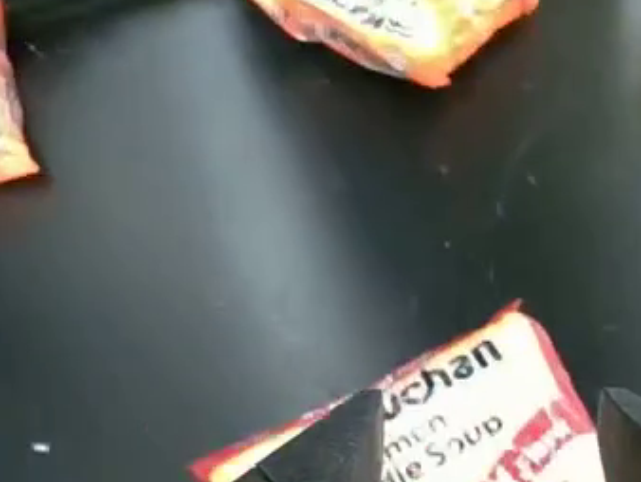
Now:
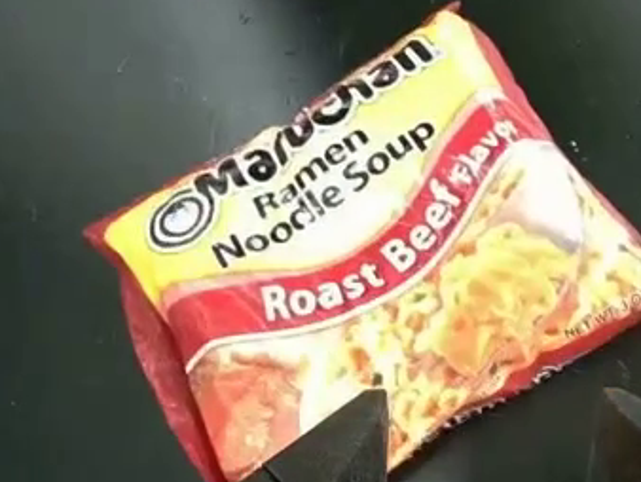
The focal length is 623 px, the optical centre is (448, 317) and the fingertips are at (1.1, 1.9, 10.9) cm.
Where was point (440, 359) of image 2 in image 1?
out of view
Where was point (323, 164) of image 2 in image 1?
[408, 440]
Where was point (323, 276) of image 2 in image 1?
out of view
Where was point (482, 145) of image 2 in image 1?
[541, 442]
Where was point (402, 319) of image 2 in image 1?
out of view
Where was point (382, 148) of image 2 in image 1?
[459, 434]
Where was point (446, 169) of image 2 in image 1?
[511, 459]
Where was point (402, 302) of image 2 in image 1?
out of view
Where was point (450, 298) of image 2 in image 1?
out of view
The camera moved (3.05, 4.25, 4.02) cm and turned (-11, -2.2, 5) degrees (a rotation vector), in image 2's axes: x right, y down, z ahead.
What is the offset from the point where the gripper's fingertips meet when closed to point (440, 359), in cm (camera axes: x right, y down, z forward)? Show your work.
In image 1: out of view, so can't triangulate
Estimated depth ≈ 15.3 cm
Right of the camera = (x - centre x) · depth / focal length = (440 - 448) · 15.3 / 623 = -0.2 cm
Down from the camera = (y - centre y) · depth / focal length = (359 - 317) · 15.3 / 623 = 1.0 cm
Offset = (right, down, depth) - fingertips = (-0.2, 1.0, 15.3) - (1.1, 1.9, 10.9) = (-1.3, -0.9, 4.4) cm
Between the fingers? no
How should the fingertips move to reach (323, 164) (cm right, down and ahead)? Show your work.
In image 1: (408, 440)
Lens distortion: small
Without the rotation = (408, 440) rotated by (11, 2.2, -5) degrees = (438, 321)
Shift in y = 321 - 164 = 157 px
Pixels from centre = 321 - 317 = 4 px
Depth = (focal length · move down - pixels from centre · move ahead) / shift = (623 · 4.25 - 4 · 4.02) / 157 = (2647.75 - 16.08) / 157 = 2631.67 / 157 = 16.8 cm
Right of the camera = (x - centre x) · depth / focal length = (323 - 448) · 16.8 / 623 = -3.4 cm
Down from the camera = (y - centre y) · depth / focal length = (164 - 317) · 16.8 / 623 = -4.1 cm
Offset = (right, down, depth) - fingertips = (-3.4, -4.1, 16.8) - (1.1, 1.9, 10.9) = (-4.5, -6.0, 5.9) cm
Between the fingers? no
